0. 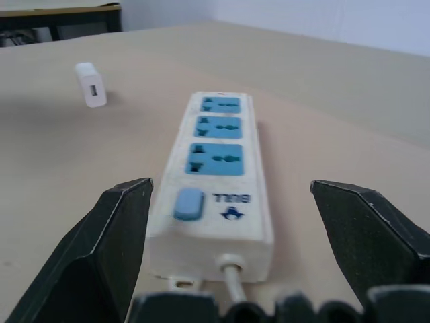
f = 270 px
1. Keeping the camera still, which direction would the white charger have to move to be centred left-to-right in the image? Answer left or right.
right
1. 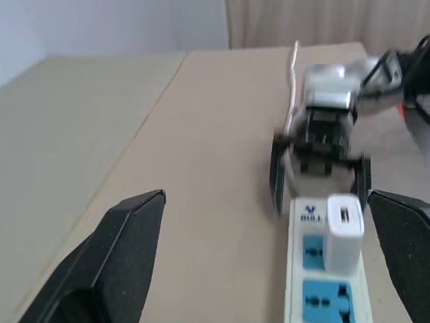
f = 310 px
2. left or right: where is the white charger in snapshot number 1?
right
